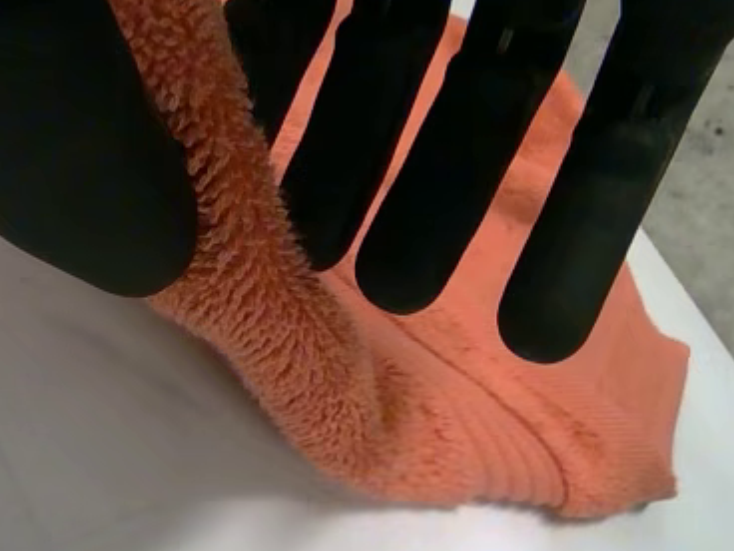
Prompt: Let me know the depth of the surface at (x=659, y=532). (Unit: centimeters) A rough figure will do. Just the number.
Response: 31

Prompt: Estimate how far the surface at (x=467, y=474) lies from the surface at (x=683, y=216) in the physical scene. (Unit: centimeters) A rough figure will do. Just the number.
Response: 44

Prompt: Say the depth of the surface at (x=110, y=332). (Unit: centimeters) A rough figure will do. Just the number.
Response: 17

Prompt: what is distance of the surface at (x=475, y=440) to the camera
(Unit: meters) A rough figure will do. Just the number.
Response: 0.23

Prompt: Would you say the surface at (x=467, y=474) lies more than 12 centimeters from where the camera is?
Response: yes

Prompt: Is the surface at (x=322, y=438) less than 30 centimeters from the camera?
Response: yes

